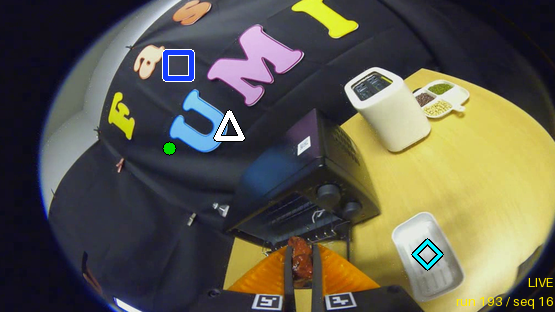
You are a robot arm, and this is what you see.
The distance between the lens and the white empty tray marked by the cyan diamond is 6 inches.
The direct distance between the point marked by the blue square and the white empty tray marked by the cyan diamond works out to 44 inches.
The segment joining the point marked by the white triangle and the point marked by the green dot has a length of 18 inches.
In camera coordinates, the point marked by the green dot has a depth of 37 inches.
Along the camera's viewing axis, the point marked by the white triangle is 33 inches out.
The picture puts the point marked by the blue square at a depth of 26 inches.
